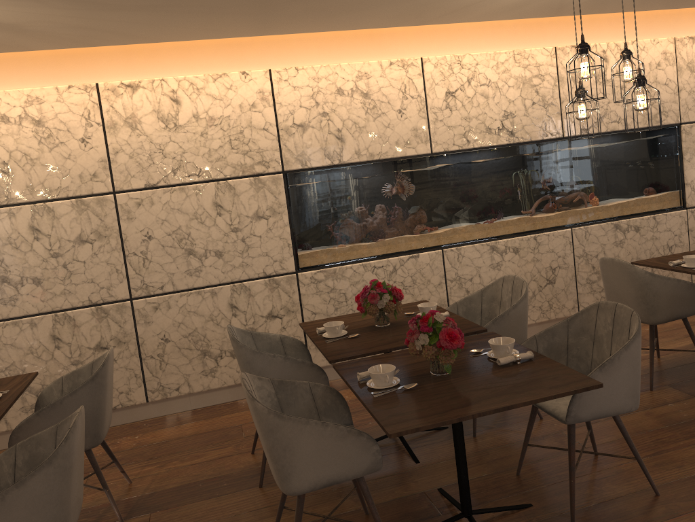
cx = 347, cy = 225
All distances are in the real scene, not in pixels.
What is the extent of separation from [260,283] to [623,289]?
2.60 metres

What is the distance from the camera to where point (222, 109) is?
4513 millimetres

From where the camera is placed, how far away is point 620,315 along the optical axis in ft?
9.54

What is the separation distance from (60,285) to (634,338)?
3709mm

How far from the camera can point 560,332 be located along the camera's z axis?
313 centimetres

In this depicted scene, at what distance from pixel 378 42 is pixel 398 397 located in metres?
3.19

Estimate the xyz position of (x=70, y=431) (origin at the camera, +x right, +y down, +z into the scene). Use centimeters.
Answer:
(-102, 76, 222)

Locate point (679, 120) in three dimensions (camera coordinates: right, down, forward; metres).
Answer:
(3.07, -0.97, 5.56)

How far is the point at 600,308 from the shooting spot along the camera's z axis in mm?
3040

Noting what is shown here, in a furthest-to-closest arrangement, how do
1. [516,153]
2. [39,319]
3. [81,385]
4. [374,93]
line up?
[516,153] > [374,93] > [39,319] > [81,385]

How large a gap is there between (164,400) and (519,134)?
3.60m

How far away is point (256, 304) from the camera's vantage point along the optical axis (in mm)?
4662

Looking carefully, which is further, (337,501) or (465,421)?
(465,421)

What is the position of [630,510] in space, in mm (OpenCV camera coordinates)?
(1280, 1281, 2713)

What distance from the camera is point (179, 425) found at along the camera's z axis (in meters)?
4.33

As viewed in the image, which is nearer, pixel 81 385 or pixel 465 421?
pixel 81 385

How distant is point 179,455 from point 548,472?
88.5 inches

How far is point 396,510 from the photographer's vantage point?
2.94 m

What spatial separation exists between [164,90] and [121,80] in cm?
31

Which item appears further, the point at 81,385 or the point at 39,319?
the point at 39,319

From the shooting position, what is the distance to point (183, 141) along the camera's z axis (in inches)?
175

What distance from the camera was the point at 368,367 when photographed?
9.54ft

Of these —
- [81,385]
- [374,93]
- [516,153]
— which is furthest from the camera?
[516,153]
